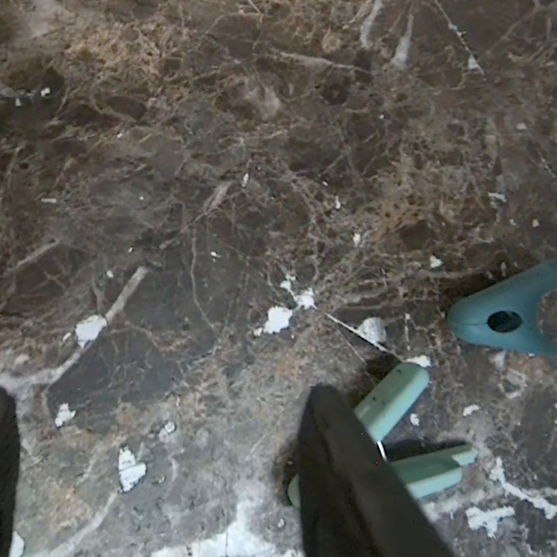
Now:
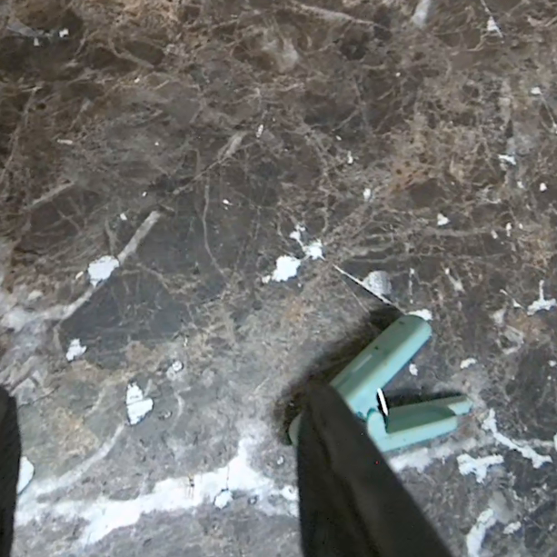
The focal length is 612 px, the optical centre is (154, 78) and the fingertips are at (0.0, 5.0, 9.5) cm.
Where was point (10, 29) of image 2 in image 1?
out of view
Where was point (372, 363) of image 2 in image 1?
[371, 414]
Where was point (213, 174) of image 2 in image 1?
[200, 226]
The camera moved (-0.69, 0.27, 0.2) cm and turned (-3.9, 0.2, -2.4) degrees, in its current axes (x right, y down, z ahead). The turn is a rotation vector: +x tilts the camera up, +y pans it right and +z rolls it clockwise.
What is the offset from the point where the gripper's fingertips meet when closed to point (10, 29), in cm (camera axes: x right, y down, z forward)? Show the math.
Match in image 1: out of view, so can't triangulate
Depth by eye ≈ 19.0 cm
Right of the camera = (x - centre x) * depth / focal length = (10 - 154) * 19.0 / 612 = -4.5 cm
Down from the camera = (y - centre y) * depth / focal length = (29 - 78) * 19.0 / 612 = -1.5 cm
From the fingertips = (right, down, depth) - fingertips = (-4.5, -1.5, 19.0) - (0.0, 5.0, 9.5) = (-4.5, -6.5, 9.5) cm
Between the fingers? no
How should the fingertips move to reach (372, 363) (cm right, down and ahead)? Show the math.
Match in image 1: (371, 414)
Lens distortion: small
Corrected for the turn = (371, 414) rotated by (3.9, -0.2, 2.4) degrees = (348, 370)
Disparity in x = 348 - 372 = -24 px
Pixels from centre = 348 - 154 = 194 px
Depth = (focal length * move right - pixels from centre * move ahead) / disparity = (612 * (-0.69) - 194 * 0.2) / (-24) = (-422.28 - 38.8) / (-24) = -461.08 / (-24) = 19.2 cm
Right of the camera ≈ 6.9 cm
Down from the camera ≈ 8.4 cm
From the fingertips = (right, down, depth) - fingertips = (6.9, 8.4, 19.2) - (0.0, 5.0, 9.5) = (6.9, 3.4, 9.7) cm
Between the fingers? no
